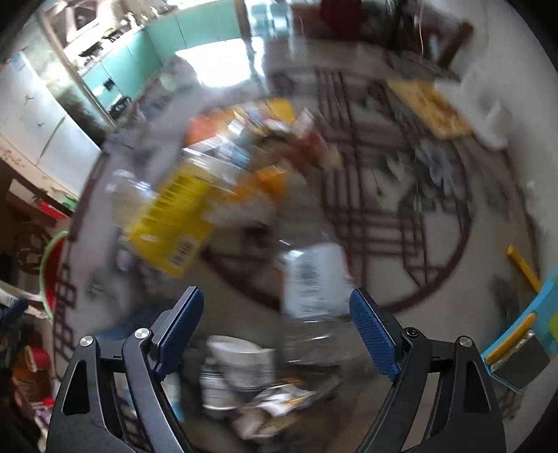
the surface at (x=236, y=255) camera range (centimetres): 21.9
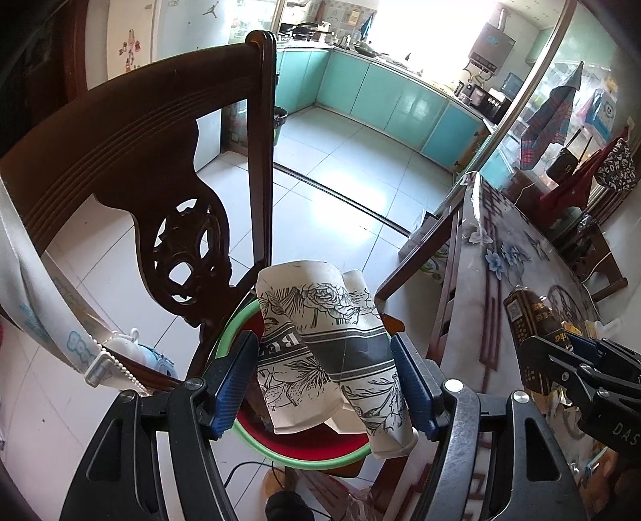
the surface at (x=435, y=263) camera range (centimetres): 127.2
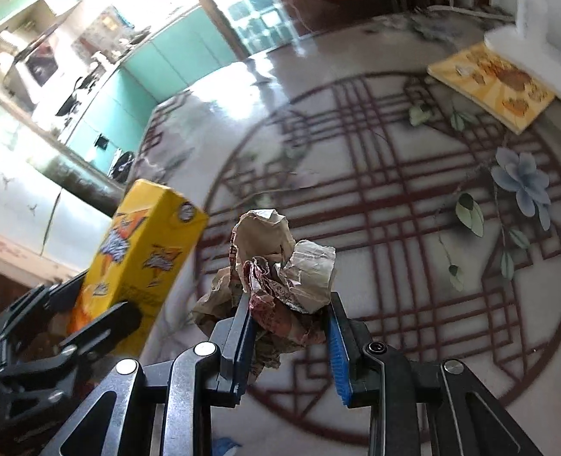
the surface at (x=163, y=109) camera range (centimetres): 55.2
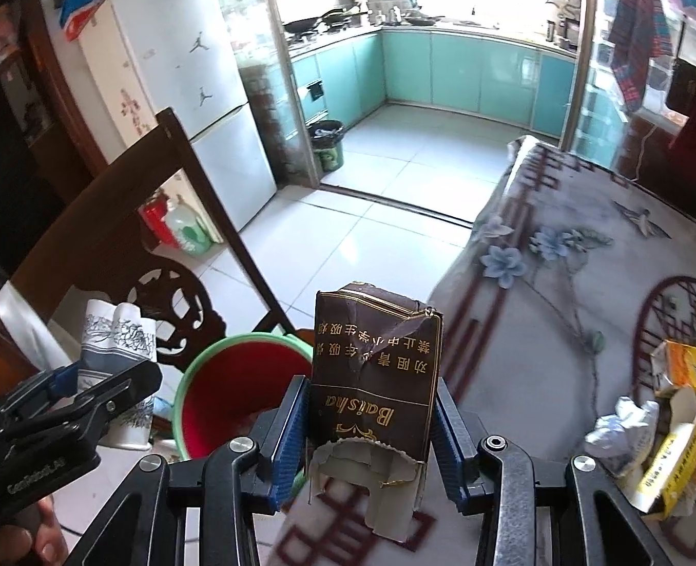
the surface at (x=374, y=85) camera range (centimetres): 227.1
